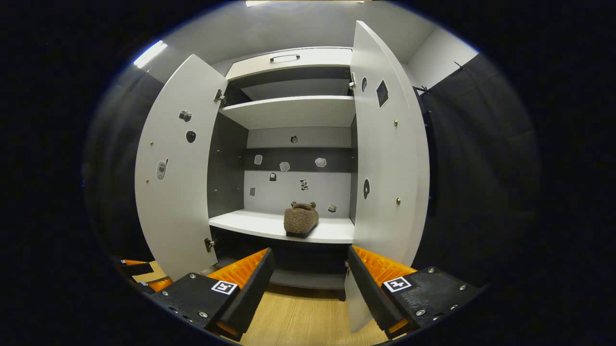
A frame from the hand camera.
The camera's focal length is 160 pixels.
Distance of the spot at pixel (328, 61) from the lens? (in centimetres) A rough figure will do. About 39cm.
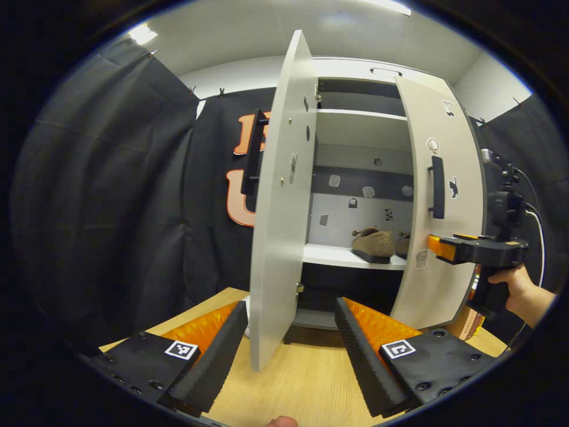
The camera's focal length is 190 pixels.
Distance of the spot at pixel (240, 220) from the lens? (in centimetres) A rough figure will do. About 102cm.
